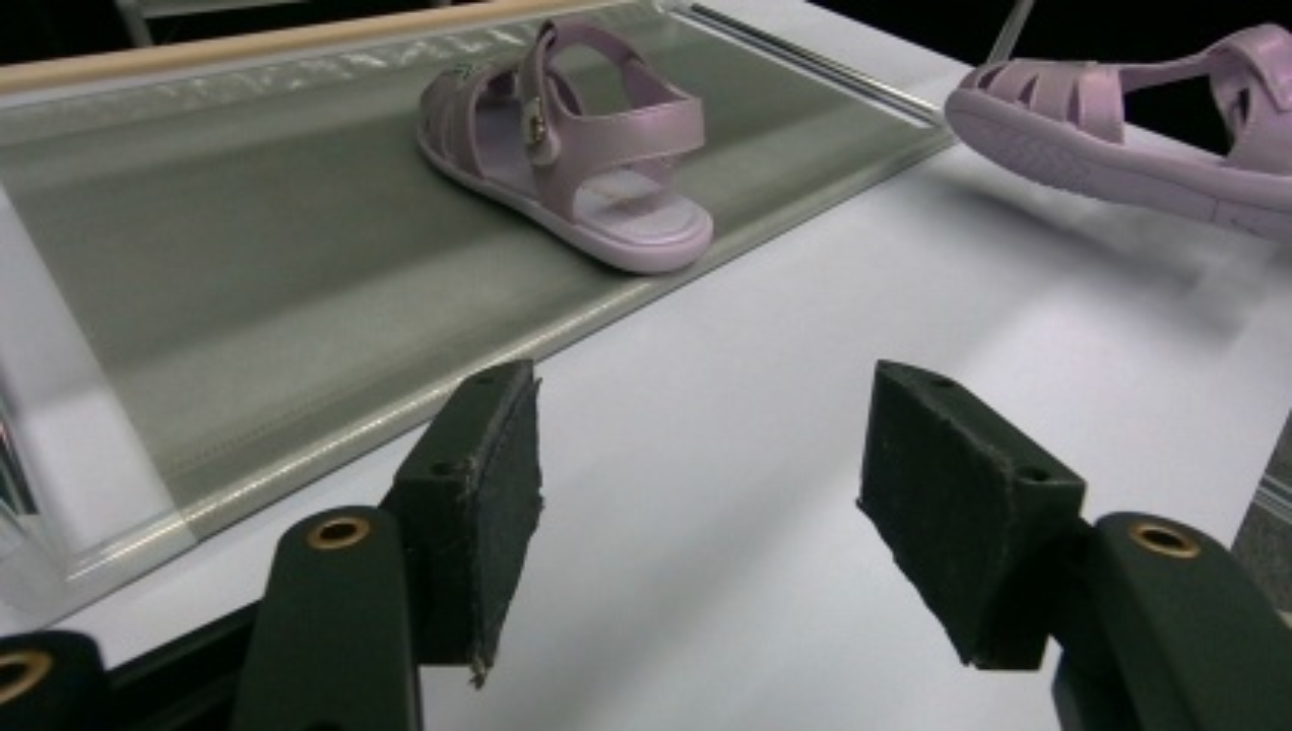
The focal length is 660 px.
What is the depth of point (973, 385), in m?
0.249
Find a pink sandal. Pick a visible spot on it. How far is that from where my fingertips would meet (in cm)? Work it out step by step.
Where the fingertips would meet: at (702, 409), depth ≈ 11.4 cm
Pink sandal: at (571, 165), depth ≈ 24.2 cm
Ahead = object depth - fingertip depth = 24.2 - 11.4 = 12.8 cm
Right of the fingertips ≈ -3.7 cm
Down from the fingertips ≈ -8.1 cm
Total distance = √(ahead² + right² + down²) = √(12.8² + (-3.7)² + (-8.1)²) = 15.6 cm
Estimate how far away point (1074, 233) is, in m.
0.339
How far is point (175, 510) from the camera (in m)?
0.172
